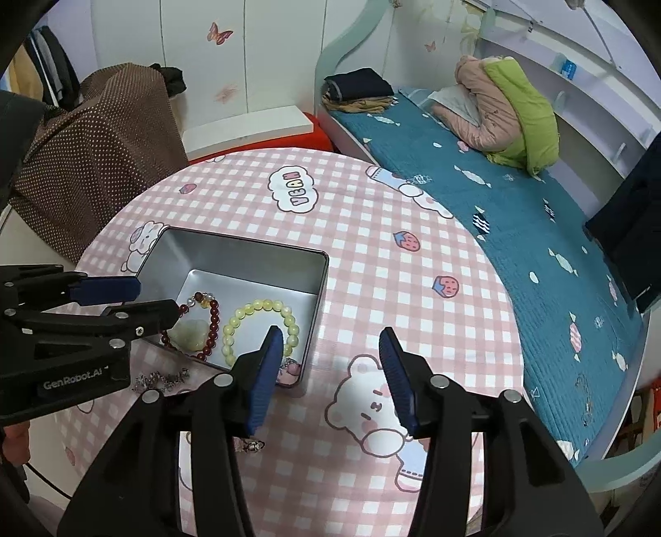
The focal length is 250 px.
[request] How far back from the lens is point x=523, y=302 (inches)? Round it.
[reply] About 22in.
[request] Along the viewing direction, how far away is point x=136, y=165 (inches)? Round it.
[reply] Somewhere near 19in.
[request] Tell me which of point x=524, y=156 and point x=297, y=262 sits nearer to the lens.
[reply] The closer one is point x=297, y=262.
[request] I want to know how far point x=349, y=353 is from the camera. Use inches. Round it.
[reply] Its depth is about 8in.
